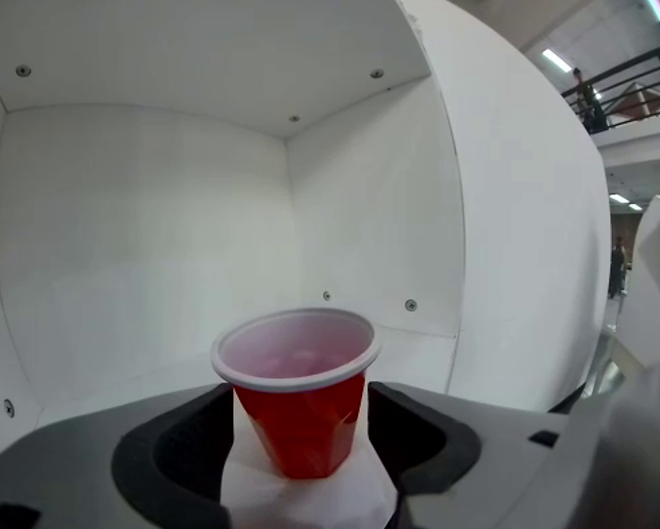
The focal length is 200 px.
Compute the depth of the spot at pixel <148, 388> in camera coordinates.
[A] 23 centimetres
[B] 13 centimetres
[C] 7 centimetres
B
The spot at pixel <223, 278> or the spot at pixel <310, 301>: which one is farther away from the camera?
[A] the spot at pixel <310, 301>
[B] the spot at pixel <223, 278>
A
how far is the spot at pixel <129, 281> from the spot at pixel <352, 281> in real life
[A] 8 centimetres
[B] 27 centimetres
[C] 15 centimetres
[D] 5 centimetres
B
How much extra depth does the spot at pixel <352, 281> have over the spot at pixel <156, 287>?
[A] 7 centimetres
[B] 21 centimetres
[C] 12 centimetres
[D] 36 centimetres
C
